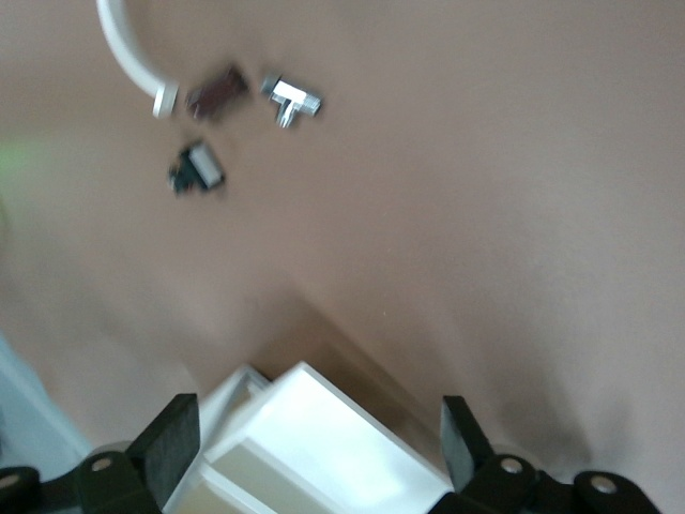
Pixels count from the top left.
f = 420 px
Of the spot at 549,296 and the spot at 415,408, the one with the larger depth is the spot at 415,408.
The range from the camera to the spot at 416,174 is 417 mm.
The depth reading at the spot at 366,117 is 403 mm.
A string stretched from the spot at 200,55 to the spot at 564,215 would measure 393 mm.
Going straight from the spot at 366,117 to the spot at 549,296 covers 270 mm.
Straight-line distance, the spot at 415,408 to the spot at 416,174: 324 mm.
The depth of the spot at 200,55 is 412 mm.
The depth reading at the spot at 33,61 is 457 mm.
